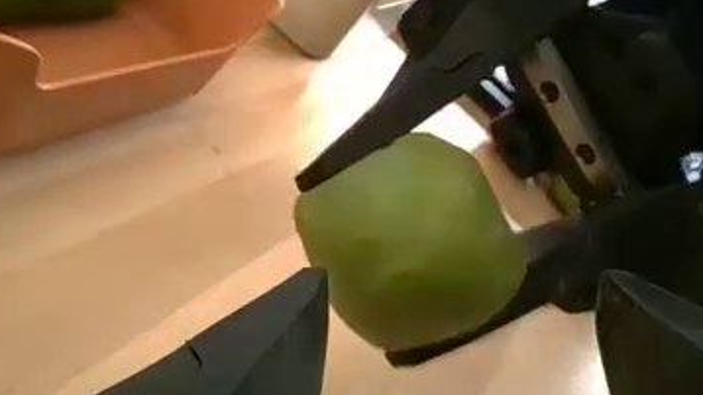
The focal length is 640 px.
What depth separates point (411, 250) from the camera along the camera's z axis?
0.12 metres

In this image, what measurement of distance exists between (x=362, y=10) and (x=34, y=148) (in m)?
0.28

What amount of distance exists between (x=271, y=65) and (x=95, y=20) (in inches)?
5.17

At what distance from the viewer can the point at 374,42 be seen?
60.1 centimetres

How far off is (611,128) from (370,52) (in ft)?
1.43

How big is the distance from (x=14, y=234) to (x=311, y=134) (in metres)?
0.22

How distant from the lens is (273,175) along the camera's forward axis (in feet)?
1.26

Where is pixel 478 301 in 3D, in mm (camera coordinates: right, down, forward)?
(26, 21, 128)

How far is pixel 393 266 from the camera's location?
0.412 ft

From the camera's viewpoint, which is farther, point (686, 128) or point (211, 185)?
point (211, 185)

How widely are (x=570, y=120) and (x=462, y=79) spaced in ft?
0.14

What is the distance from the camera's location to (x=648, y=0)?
165 millimetres

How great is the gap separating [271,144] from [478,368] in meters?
0.19

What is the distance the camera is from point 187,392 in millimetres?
66

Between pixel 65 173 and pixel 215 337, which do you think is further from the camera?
pixel 65 173

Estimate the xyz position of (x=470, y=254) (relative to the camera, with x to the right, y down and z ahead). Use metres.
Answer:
(0.024, 0.011, 0.125)

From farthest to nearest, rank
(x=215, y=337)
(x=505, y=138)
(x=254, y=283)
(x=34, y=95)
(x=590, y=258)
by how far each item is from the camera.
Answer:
(x=254, y=283), (x=34, y=95), (x=505, y=138), (x=590, y=258), (x=215, y=337)

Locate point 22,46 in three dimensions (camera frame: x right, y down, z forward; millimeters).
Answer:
(-111, -51, 220)

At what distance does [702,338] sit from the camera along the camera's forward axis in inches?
2.92

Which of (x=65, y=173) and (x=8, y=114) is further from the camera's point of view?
(x=65, y=173)

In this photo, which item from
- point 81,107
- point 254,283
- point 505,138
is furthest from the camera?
point 254,283

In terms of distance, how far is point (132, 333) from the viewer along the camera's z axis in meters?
0.26

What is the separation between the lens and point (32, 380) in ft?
0.75
